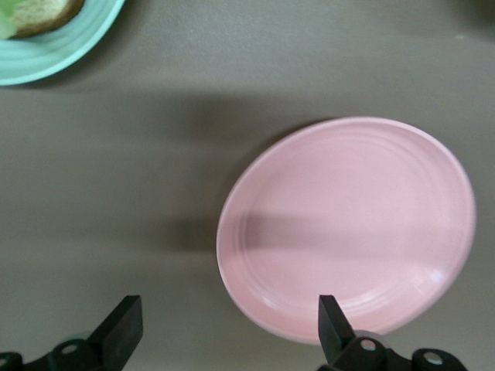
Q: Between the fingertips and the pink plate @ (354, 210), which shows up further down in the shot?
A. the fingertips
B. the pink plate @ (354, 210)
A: A
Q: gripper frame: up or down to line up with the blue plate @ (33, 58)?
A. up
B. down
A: A
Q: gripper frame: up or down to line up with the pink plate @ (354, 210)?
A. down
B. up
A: B
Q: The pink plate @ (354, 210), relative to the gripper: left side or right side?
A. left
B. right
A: B
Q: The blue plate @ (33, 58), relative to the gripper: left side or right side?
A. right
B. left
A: B
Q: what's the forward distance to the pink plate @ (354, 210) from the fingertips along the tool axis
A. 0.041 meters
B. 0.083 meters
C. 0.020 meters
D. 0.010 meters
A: B
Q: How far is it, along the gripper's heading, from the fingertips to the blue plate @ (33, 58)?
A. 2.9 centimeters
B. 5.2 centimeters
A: A
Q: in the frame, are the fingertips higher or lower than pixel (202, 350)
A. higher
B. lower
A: A
